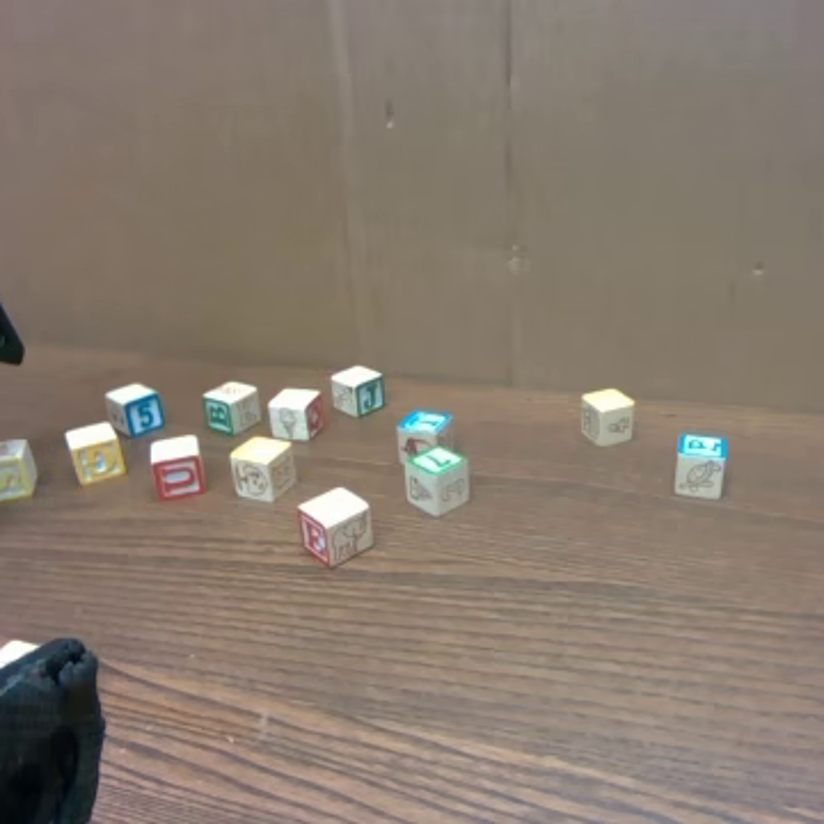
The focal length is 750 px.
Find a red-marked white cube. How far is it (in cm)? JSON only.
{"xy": [177, 461], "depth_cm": 48.5}
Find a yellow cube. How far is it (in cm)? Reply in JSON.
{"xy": [94, 447], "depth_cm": 50.7}
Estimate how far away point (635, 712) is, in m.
0.32
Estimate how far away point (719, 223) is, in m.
0.55
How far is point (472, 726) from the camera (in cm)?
31.8
